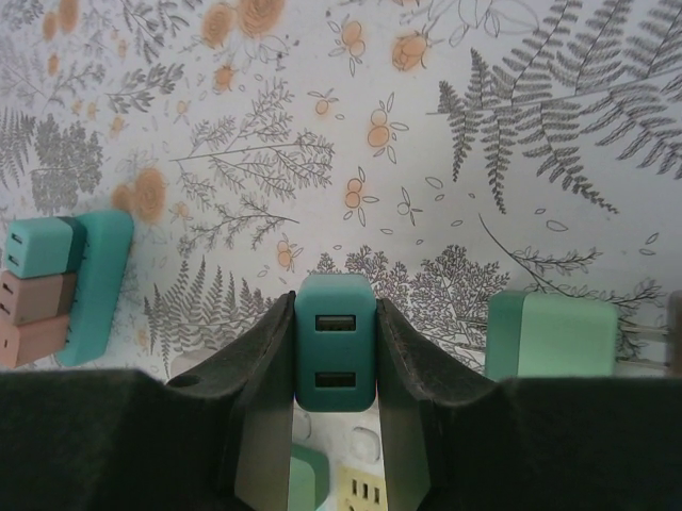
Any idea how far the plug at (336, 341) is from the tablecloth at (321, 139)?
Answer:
It's about 15 centimetres.
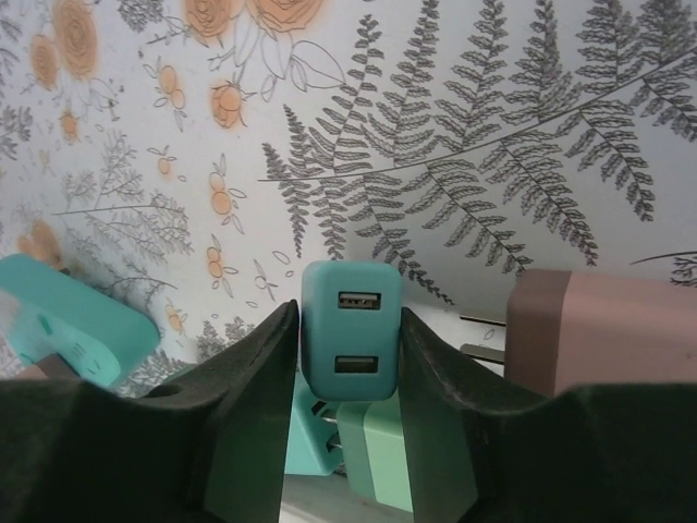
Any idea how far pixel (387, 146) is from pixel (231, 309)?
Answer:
It's about 12 centimetres.
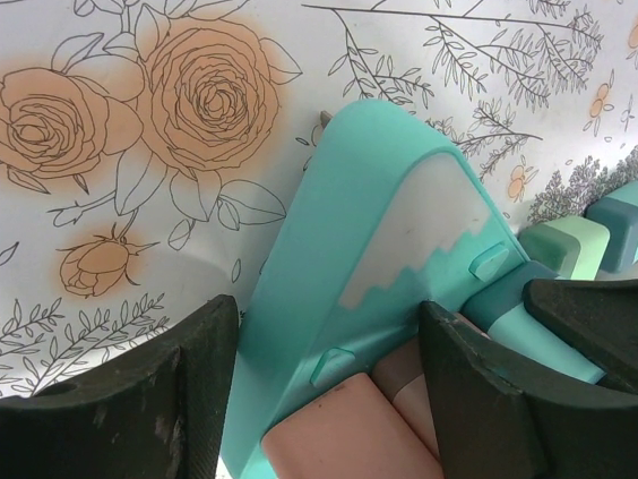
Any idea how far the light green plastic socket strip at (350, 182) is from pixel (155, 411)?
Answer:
It's about 7 centimetres.
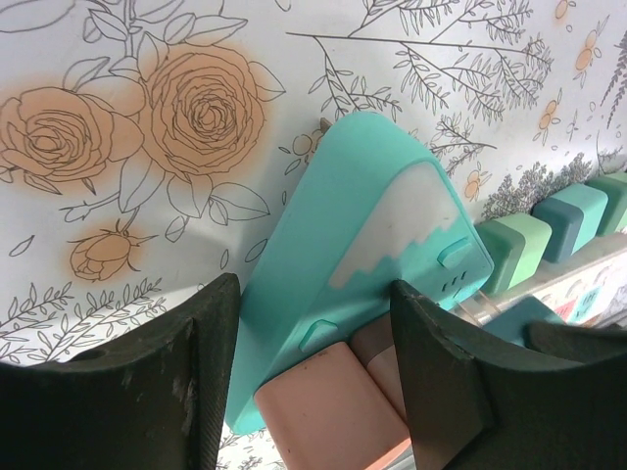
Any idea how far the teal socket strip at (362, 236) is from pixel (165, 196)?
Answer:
It's about 7 centimetres.
